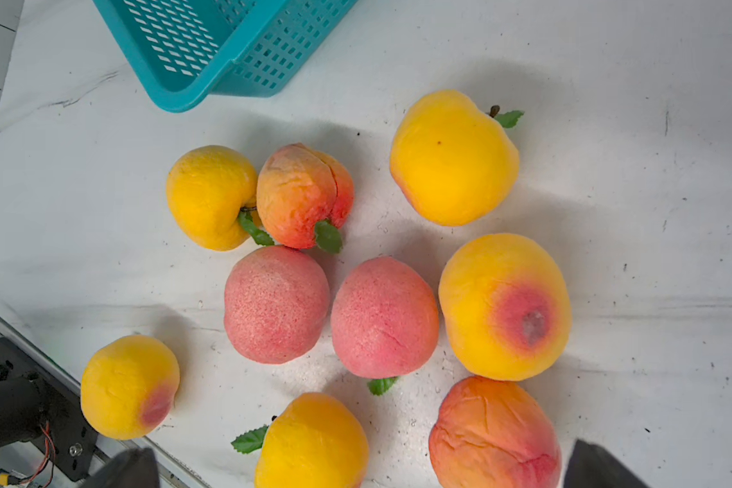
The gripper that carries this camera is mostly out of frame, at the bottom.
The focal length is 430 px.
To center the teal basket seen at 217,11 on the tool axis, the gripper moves 13.6 cm to the left and 7.6 cm up.
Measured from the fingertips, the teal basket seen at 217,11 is 41.5 cm away.
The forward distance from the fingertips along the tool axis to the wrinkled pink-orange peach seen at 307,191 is 20.8 cm.
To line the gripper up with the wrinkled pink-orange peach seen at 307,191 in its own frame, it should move 3.6 cm to the left and 2.2 cm down.
